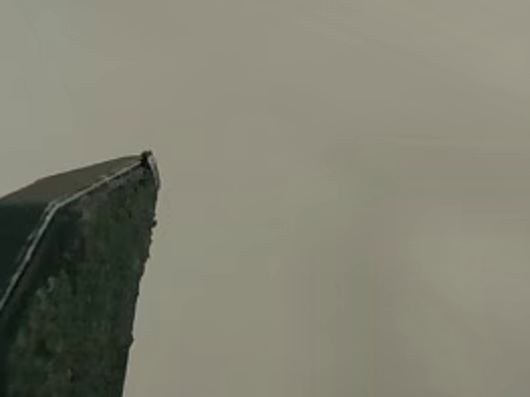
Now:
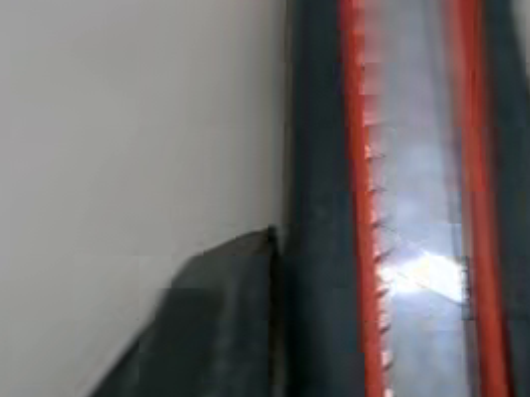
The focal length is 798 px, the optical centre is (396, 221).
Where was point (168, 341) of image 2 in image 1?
on the gripper
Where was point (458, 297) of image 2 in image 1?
out of view
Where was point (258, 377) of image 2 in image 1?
on the gripper
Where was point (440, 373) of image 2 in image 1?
out of view
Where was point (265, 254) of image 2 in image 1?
on the gripper
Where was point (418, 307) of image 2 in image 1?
out of view
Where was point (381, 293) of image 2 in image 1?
out of view
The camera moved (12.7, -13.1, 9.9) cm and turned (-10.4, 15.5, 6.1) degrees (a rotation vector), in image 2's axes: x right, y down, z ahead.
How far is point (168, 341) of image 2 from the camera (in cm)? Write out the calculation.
Same point in image 1: it moves with the camera, so can't triangulate
Estimated depth ~ 6.5 cm
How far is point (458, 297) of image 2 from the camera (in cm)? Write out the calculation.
Same point in image 1: out of view, so can't triangulate
Estimated depth ~ 8.4 cm
